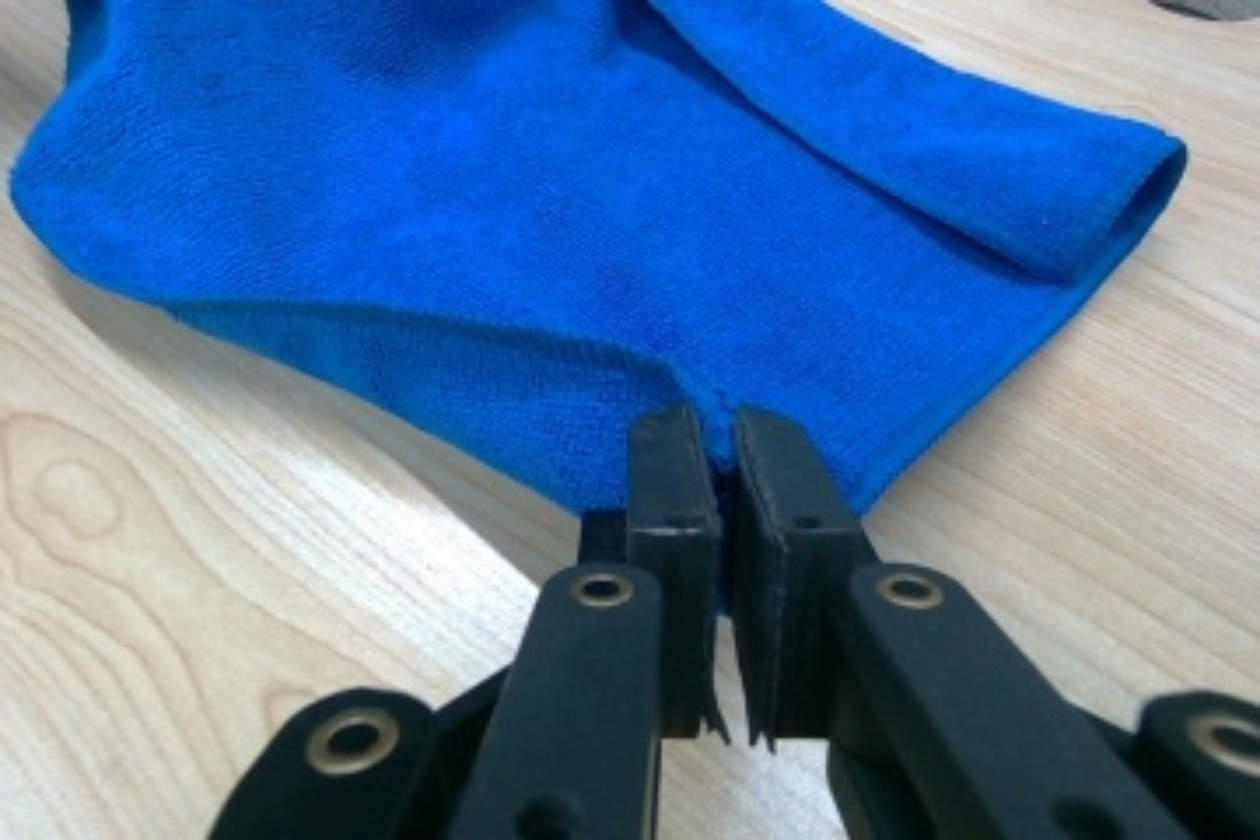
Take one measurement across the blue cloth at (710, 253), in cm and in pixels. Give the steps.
Actual span: about 26.4 cm
Edges: (49, 246), (1120, 258)
Span in pixels = sqrt((1120 - 49)^2 + (258 - 246)^2) = 1071 px
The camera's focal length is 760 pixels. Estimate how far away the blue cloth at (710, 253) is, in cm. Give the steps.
Depth = focal length * actual span / span in pixels = 760 * 26.4 / 1071 = 18.7 cm
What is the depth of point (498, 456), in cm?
14.5
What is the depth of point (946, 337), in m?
0.18
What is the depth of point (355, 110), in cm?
21.8
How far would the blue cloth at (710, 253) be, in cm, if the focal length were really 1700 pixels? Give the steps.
Depth = focal length * actual span / span in pixels = 1700 * 26.4 / 1071 = 41.9 cm
